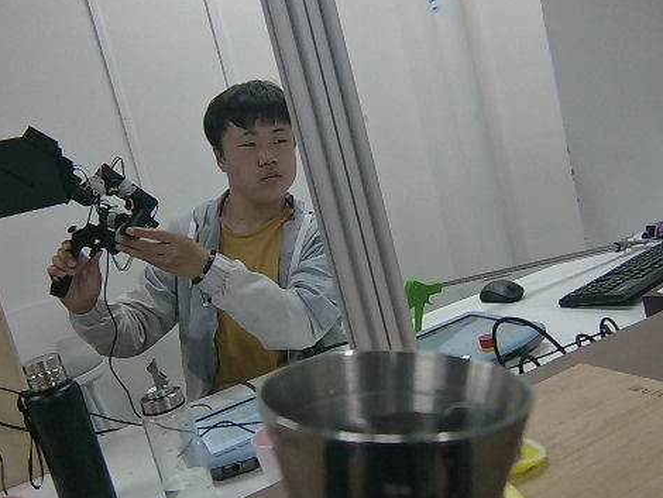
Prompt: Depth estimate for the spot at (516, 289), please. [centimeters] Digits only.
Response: 142.1

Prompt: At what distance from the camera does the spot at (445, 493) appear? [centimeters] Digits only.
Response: 17.7

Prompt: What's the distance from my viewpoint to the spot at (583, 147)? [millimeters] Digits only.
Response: 2400

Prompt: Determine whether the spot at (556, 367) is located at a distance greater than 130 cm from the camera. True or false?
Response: false

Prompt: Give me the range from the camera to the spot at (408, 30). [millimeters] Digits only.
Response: 2902

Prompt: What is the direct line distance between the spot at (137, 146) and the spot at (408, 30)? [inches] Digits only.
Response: 50.9

